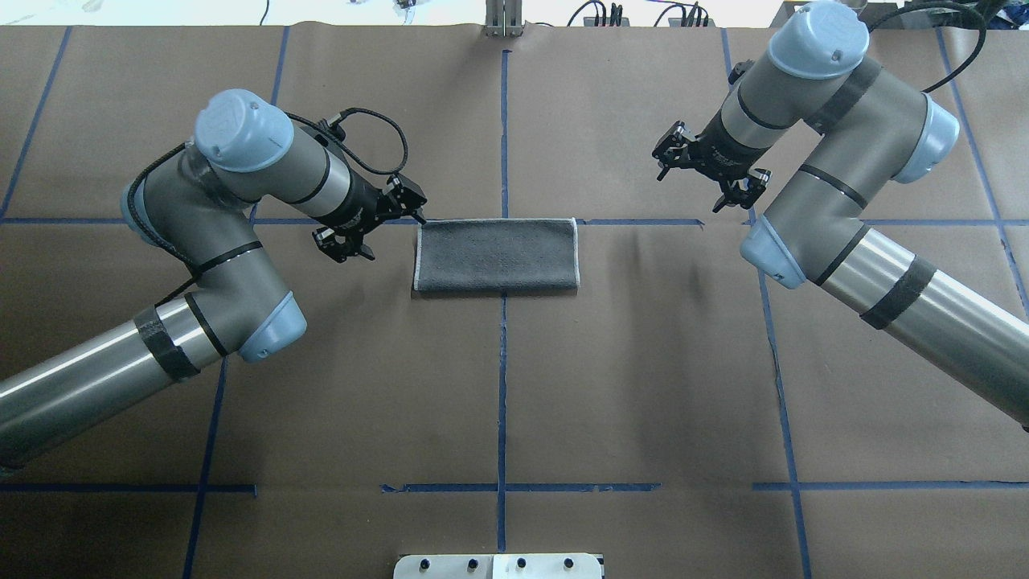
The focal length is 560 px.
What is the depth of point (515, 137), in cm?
95.3
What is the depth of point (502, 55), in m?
1.020
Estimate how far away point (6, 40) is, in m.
1.021
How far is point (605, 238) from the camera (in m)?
0.889
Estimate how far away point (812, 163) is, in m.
0.563
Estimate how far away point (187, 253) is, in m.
0.563
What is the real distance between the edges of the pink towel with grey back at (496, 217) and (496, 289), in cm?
11.9
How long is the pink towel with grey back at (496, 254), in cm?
25.1
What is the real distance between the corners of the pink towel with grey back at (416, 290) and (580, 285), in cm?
24.7
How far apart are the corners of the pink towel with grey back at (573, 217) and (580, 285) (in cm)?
11.3
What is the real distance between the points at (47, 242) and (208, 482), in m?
0.473
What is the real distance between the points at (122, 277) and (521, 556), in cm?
71.9
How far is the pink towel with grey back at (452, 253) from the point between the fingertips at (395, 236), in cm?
9.5
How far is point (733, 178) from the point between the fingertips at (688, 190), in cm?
9.2
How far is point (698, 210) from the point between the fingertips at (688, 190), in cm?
9.7
